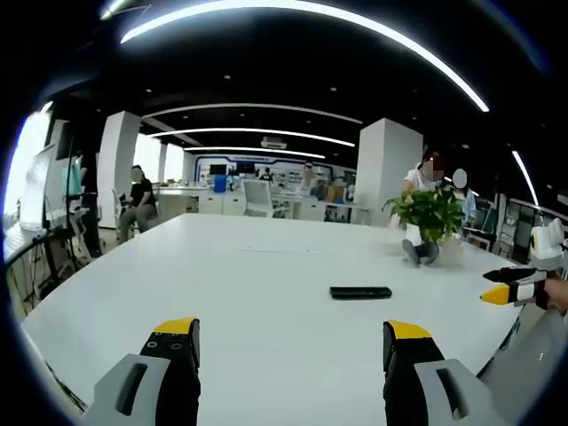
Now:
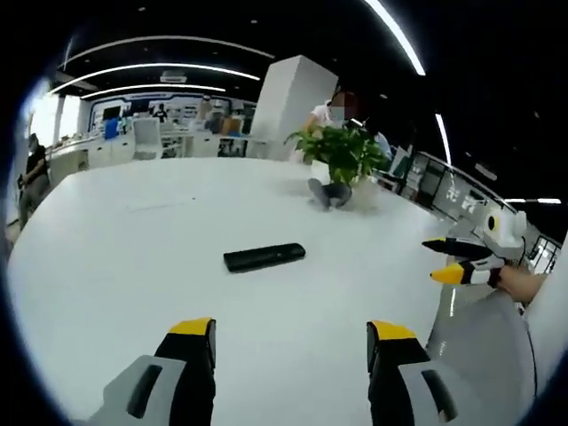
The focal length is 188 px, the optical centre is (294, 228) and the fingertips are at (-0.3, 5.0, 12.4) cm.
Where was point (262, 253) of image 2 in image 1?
[358, 290]
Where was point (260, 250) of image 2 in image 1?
[357, 288]
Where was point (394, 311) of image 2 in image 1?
[464, 346]
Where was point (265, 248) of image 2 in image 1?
[361, 288]
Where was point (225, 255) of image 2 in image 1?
[331, 287]
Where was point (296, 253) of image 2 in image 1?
[384, 293]
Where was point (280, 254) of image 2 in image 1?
[372, 292]
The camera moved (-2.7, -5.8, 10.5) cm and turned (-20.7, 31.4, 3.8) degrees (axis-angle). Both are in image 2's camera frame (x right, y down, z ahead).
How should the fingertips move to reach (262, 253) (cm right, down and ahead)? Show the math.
In image 1: (358, 290)
Lens distortion: too large to triangulate
Depth ≈ 31.5 cm
Right of the camera = (x − centre x) × depth ÷ focal length = (262 − 294) × 31.5 ÷ 188 = -5.4 cm
Down from the camera = (y − centre y) × depth ÷ focal length = (253 − 228) × 31.5 ÷ 188 = 4.2 cm
From the fingertips = (right, down, depth) − fingertips = (-5.4, 4.2, 31.5) − (-0.3, 5.0, 12.4) = (-5.1, -0.8, 19.1) cm
Is that point where the fingertips would close? no
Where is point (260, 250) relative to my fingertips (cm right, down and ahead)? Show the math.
In image 1: (357, 288)
Lens distortion: too large to triangulate
Depth ≈ 32.0 cm
Right of the camera = (x − centre x) × depth ÷ focal length = (260 − 294) × 32.0 ÷ 188 = -5.8 cm
Down from the camera = (y − centre y) × depth ÷ focal length = (250 − 228) × 32.0 ÷ 188 = 3.7 cm
From the fingertips = (right, down, depth) − fingertips = (-5.8, 3.7, 32.0) − (-0.3, 5.0, 12.4) = (-5.5, -1.3, 19.6) cm
Is that point where the fingertips would close? no
